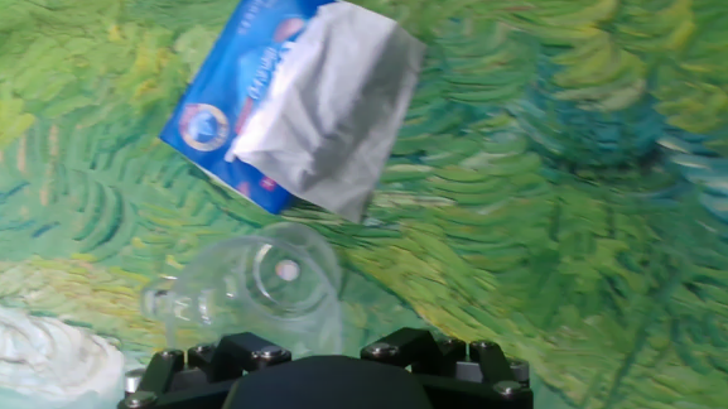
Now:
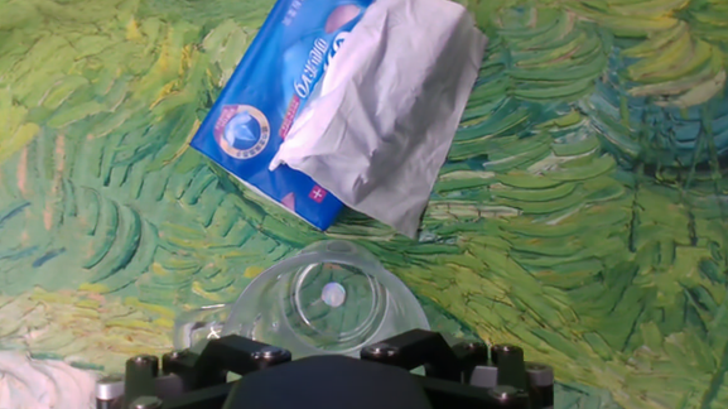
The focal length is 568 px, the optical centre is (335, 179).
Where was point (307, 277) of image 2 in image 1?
[266, 255]
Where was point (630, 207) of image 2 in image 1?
[553, 201]
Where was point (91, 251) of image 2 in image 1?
[81, 226]
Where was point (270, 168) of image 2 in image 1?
[227, 160]
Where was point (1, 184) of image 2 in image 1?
[4, 166]
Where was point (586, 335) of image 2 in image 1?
[511, 313]
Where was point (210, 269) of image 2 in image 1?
[182, 244]
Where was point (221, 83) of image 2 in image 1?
[190, 82]
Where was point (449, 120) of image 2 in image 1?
[391, 119]
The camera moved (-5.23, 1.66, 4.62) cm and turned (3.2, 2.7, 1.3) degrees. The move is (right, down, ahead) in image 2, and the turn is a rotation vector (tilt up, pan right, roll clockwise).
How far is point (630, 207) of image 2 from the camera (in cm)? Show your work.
In image 1: (553, 201)
Lens distortion: small
Corrected for the turn = (553, 201) rotated by (-3.2, -2.7, -1.3) degrees = (524, 228)
Disparity in x = 524 − 630 = -106 px
Pixels from centre = 524 − 335 = 189 px
Depth = (focal length × move right − pixels from centre × move ahead) / disparity = (568 × (-5.23) − 189 × 4.62) / (-106) = (-2970.64 − 873.18) / (-106) = -3843.82 / (-106) = 36.3 cm
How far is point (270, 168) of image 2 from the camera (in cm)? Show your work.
In image 1: (227, 160)
Lens distortion: small
Corrected for the turn = (227, 160) rotated by (-3.2, -2.7, -1.3) degrees = (199, 194)
Disparity in x = 199 − 270 = -71 px
Pixels from centre = 199 − 335 = -136 px
Depth = (focal length × move right − pixels from centre × move ahead) / disparity = (568 × (-5.23) − (-136) × 4.62) / (-71) = (-2970.64 − (-628.32)) / (-71) = -2342.32 / (-71) = 33.0 cm
